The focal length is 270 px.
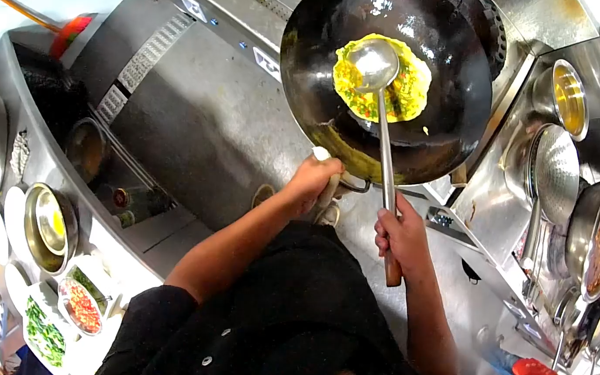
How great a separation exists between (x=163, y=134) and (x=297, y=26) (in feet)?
3.947

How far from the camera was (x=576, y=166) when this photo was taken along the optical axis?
51.5 cm

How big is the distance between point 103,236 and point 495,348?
2697 millimetres

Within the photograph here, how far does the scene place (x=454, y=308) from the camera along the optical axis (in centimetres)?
160.9

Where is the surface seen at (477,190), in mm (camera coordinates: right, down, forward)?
(516, 6, 667)

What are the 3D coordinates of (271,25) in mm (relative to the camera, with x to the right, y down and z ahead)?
(-90, -440, 638)

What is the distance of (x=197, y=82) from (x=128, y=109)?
46.4 cm

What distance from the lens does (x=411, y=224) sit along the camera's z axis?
1.242 ft

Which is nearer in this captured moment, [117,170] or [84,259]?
[84,259]

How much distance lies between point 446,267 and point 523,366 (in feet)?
3.695

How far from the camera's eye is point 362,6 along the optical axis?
0.507 m

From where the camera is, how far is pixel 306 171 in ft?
1.401

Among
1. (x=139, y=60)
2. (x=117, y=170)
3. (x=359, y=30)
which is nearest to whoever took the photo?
(x=359, y=30)

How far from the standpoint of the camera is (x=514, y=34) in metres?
0.701

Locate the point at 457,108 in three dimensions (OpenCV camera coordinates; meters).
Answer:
(0.367, -0.193, 0.541)

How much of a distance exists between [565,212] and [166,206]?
1.580 meters

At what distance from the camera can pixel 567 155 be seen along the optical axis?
533 millimetres

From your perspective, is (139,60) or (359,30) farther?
(139,60)

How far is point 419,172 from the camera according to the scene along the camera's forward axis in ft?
1.772

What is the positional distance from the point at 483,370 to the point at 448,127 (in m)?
2.480

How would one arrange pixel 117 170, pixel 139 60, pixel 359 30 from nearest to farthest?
pixel 359 30 → pixel 117 170 → pixel 139 60

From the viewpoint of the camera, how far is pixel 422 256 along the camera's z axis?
361 millimetres
